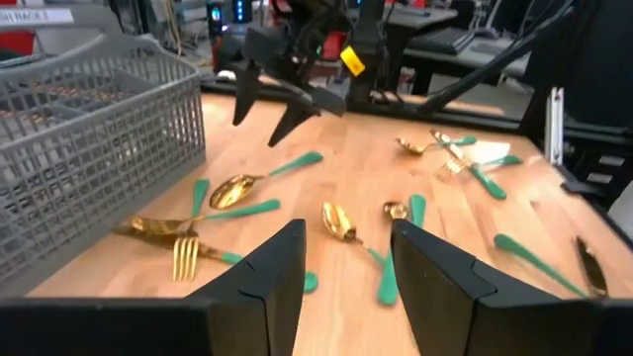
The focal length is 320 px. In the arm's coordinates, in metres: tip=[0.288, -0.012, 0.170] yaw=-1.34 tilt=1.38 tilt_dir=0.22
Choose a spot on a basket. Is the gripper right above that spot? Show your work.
Basket: pixel (102, 130)
Spot straight below the gripper: below the image
Offset right in the image: about -0.223 m
Offset up in the image: about 0.212 m
Image right, in the arm's axes = (cos(yaw), sin(yaw)) = (cos(-1.34), sin(-1.34)) = (0.229, -0.973)
Image up, in the arm's axes = (-sin(yaw), cos(yaw)) = (0.973, 0.229)
Move = offset right * image right + offset up * image up = -0.223 * (0.229, -0.973) + 0.212 * (0.973, 0.229) = (0.155, 0.266) m
New position = tip + move = (0.288, -0.012) + (0.155, 0.266) = (0.443, 0.254) m
Length of the move = sqrt(0.155^2 + 0.266^2) = 0.308 m
Lined up (within 0.02 m)? 0.308 >= 0.02, so no
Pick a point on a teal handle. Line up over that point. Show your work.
Teal handle: pixel (506, 243)
Spot straight below the gripper: below the image
Offset right in the image: about 0.216 m
Offset up in the image: about 0.192 m
Image right, in the arm's axes = (cos(yaw), sin(yaw)) = (cos(-1.34), sin(-1.34)) = (0.229, -0.973)
Image up, in the arm's axes = (-sin(yaw), cos(yaw)) = (0.973, 0.229)
Move = offset right * image right + offset up * image up = 0.216 * (0.229, -0.973) + 0.192 * (0.973, 0.229) = (0.236, -0.166) m
New position = tip + move = (0.288, -0.012) + (0.236, -0.166) = (0.524, -0.178) m
Length of the move = sqrt(0.236^2 + (-0.166)^2) = 0.289 m
Lined up to begin with (within 0.02 m)? 0.289 >= 0.02, so no
